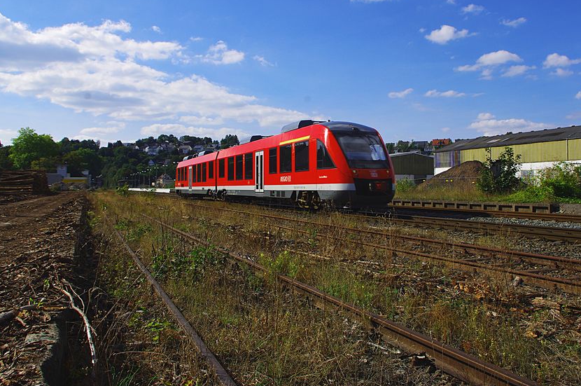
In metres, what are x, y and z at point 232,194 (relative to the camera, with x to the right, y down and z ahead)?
(-2.93, 0.07, 22.07)

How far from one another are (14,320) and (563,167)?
2343 centimetres

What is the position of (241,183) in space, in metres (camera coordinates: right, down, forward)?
(-2.37, -0.44, 20.85)

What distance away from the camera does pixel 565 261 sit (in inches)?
263

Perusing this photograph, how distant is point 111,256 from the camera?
8.54 metres

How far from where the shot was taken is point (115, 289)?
6202 mm

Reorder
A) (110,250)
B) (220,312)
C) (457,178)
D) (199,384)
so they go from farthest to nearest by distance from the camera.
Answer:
(457,178)
(110,250)
(220,312)
(199,384)

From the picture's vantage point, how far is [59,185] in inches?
3114

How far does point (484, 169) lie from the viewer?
23673mm

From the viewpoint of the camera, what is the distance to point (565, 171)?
2012 cm

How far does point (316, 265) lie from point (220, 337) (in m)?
3.18

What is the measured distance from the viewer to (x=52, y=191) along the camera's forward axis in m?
58.3

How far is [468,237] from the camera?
396 inches

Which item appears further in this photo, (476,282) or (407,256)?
(407,256)

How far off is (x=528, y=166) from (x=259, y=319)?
5077 cm

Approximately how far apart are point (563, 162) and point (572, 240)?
1423 cm

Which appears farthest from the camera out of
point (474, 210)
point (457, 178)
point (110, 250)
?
point (457, 178)

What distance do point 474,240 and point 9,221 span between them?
16.0 meters

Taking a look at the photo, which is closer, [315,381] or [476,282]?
[315,381]

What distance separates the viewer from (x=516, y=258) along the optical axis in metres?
7.49

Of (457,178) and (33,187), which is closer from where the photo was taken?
(457,178)

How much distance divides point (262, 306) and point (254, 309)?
0.28 m

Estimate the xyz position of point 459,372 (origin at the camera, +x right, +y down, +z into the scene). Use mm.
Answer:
(1294, 1370, 3252)
